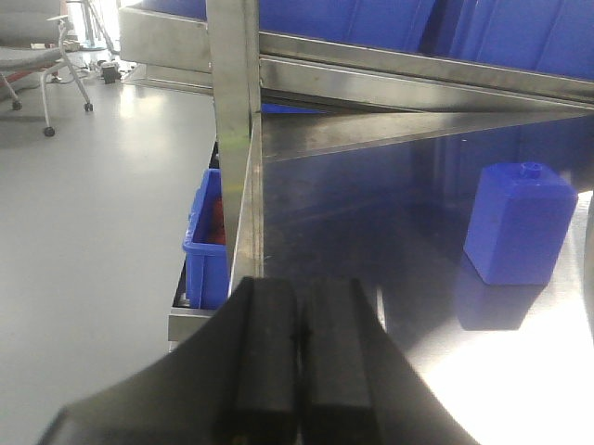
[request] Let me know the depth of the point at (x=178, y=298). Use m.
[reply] Its depth is about 1.002 m.
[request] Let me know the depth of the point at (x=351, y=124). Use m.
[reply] Its depth is about 0.575 m.
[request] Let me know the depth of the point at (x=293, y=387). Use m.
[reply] Its depth is about 0.076 m.
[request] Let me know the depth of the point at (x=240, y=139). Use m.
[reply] Its depth is about 0.624 m.
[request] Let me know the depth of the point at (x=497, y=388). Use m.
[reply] Its depth is about 0.225 m.
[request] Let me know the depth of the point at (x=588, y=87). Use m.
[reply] Its depth is about 0.671 m.
